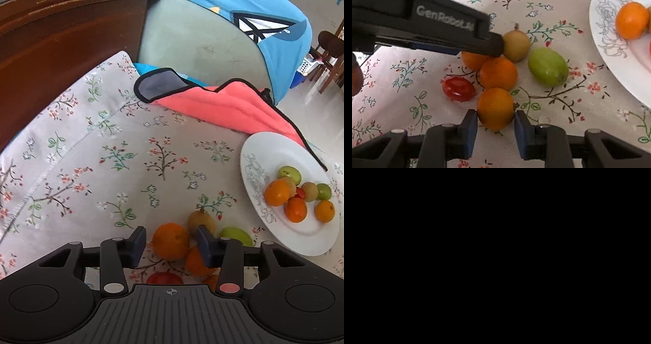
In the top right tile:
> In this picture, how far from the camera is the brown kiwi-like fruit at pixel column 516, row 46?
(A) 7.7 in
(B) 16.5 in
A
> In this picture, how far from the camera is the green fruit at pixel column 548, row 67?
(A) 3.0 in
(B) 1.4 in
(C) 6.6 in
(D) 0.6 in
C
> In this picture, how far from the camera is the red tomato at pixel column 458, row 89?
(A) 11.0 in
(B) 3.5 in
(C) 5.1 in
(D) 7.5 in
D
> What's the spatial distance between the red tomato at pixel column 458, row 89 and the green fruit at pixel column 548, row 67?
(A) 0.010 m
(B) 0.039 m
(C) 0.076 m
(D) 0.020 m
C
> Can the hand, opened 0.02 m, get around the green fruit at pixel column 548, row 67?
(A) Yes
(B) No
B
